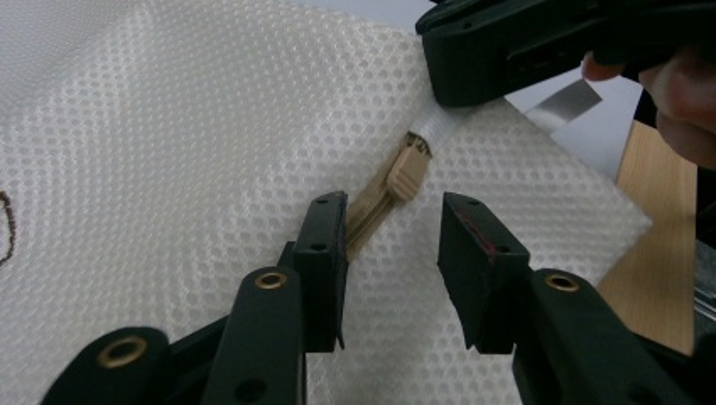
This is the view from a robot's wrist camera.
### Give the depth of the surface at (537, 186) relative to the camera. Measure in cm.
13.6 cm

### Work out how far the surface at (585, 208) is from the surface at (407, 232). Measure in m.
0.070 m

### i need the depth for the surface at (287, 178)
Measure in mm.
114 mm

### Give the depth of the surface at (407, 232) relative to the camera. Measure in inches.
4.8 in

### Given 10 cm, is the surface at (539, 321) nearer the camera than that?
yes

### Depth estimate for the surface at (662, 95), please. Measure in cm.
10.8 cm

